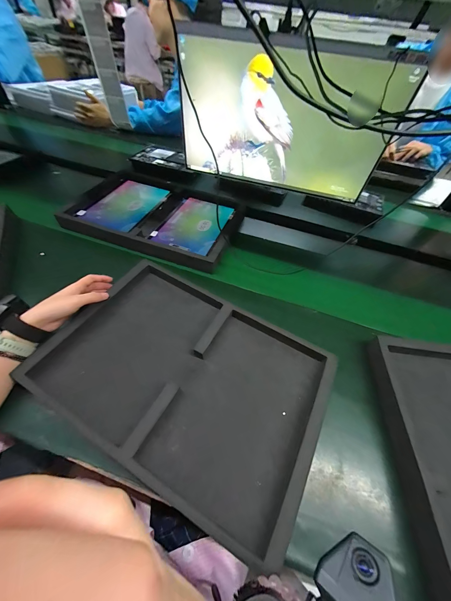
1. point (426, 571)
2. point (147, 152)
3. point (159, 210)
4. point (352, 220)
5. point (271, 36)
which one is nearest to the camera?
point (426, 571)

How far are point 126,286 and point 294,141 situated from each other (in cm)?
50.6

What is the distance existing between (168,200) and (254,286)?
38.0 cm

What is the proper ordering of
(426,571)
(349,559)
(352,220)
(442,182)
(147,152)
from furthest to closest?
(442,182) > (147,152) > (352,220) > (426,571) > (349,559)

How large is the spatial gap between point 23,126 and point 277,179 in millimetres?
1063

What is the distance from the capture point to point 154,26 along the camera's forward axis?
0.976 meters

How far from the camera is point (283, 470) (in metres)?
0.313

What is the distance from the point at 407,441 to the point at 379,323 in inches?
8.66

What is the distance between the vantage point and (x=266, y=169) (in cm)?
61.6

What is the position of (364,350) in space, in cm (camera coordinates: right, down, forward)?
(26.7, 9.7, 44.4)

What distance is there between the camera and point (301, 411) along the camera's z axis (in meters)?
0.363

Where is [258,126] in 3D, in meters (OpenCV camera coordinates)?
(0.077, -0.414, 0.547)

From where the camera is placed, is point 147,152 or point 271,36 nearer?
point 271,36

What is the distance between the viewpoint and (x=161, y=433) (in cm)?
33.5

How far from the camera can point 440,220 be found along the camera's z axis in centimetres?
85.2

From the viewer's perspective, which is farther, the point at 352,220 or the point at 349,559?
the point at 352,220

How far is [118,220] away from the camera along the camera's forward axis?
23.41 inches

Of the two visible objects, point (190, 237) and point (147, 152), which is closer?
point (190, 237)

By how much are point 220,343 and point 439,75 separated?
1216 mm

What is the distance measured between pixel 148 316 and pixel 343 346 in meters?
0.384

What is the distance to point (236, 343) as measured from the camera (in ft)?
1.382

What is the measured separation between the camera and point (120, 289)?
44.9 cm

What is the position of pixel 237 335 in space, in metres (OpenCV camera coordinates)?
(0.022, 0.065, 0.430)
